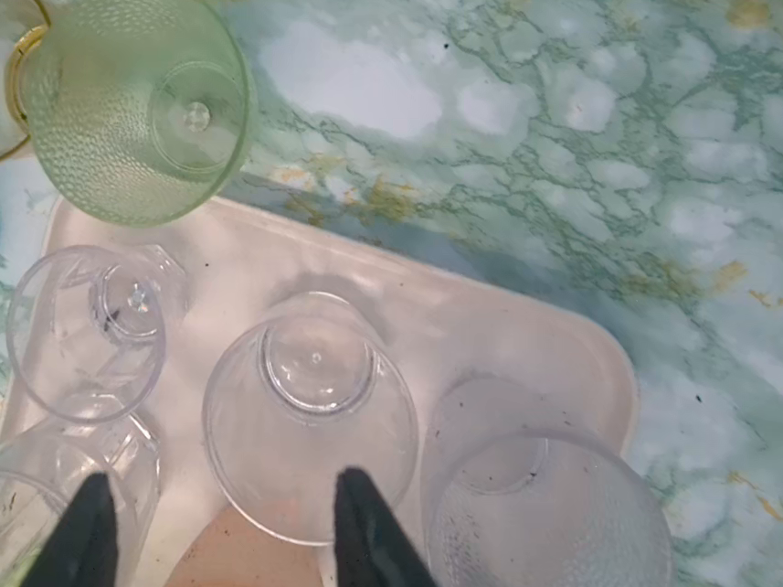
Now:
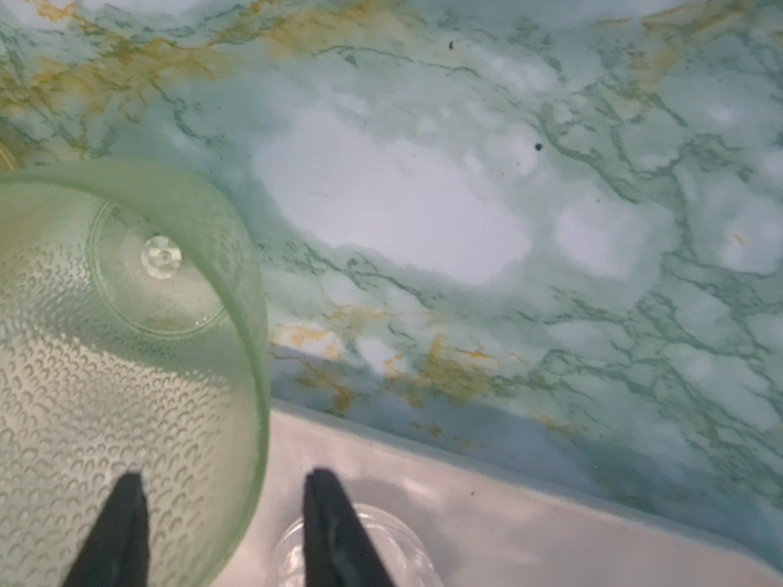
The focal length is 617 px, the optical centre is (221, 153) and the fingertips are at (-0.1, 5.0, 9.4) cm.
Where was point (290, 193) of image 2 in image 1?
[284, 76]
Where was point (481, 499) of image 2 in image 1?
[406, 288]
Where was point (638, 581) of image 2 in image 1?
[514, 349]
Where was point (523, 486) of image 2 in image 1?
[435, 278]
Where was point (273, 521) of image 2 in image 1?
[262, 304]
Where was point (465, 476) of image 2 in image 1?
[396, 271]
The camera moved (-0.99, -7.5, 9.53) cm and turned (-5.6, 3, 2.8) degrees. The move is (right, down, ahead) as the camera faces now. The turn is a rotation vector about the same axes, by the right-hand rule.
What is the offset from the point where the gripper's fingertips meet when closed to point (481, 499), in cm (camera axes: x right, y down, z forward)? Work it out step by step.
Same point in image 1: (406, 288)
Lens distortion: small
Without the rotation = (406, 288) rotated by (5.6, -3, -2.8) degrees = (373, 216)
Disparity in y = 216 - 499 = -283 px
Pixels from centre = 216 - 153 = 63 px
Depth = (focal length × move down - pixels from centre × move ahead) / disparity = (617 × (-7.5) - 63 × 9.53) / (-283) = (-4627.5 - 600.39) / (-283) = -5227.89 / (-283) = 18.5 cm
Right of the camera ≈ 7.7 cm
Down from the camera ≈ 9.8 cm
From the fingertips = (right, down, depth) - fingertips = (7.7, 9.8, 18.5) - (-0.1, 5.0, 9.4) = (7.8, 4.8, 9.1) cm
Between the fingers? no
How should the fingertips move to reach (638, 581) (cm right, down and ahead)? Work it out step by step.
Same point in image 1: (514, 349)
Lens distortion: small
Without the rotation = (514, 349) rotated by (5.6, -3, -2.8) degrees = (476, 268)
Disparity in y = 268 - 581 = -313 px
Pixels from centre = 268 - 153 = 115 px
Depth = (focal length × move down - pixels from centre × move ahead) / disparity = (617 × (-7.5) - 115 × 9.53) / (-313) = (-4627.5 - 1095.95) / (-313) = -5723.45 / (-313) = 18.3 cm
Right of the camera ≈ 12.3 cm
Down from the camera ≈ 12.0 cm
From the fingertips = (right, down, depth) - fingertips = (12.3, 12.0, 18.3) - (-0.1, 5.0, 9.4) = (12.4, 7.0, 8.9) cm
Between the fingers? no
